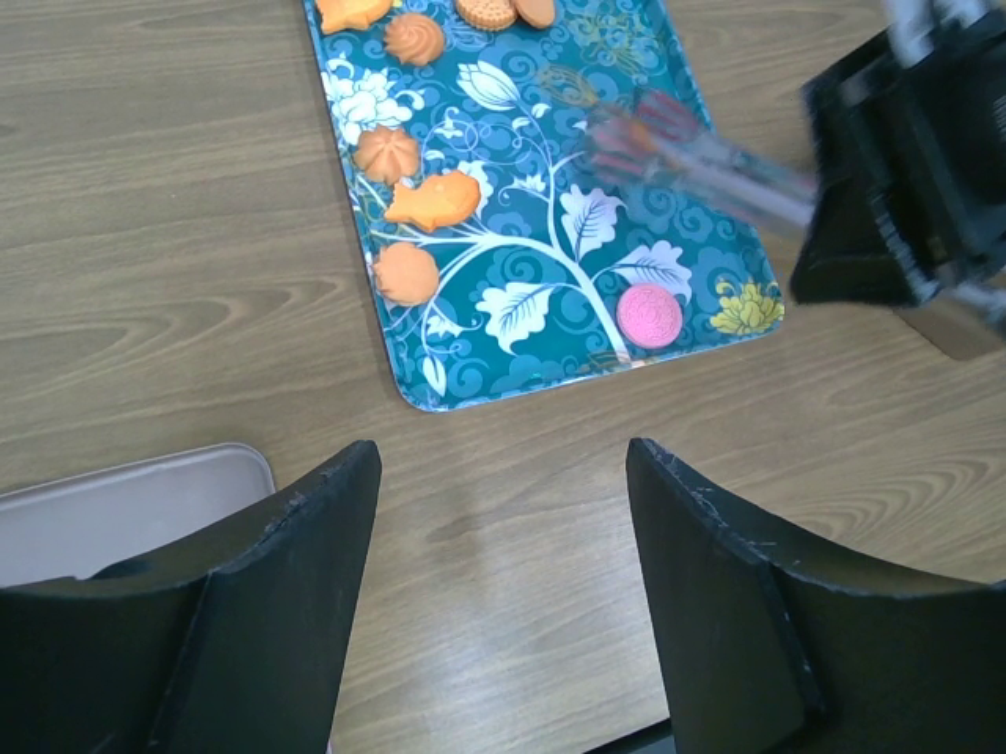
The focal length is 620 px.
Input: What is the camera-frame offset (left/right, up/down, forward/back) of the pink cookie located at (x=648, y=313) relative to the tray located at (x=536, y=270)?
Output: 0.072 m to the right, then 0.027 m down, then 0.001 m forward
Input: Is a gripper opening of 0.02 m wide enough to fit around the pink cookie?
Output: no
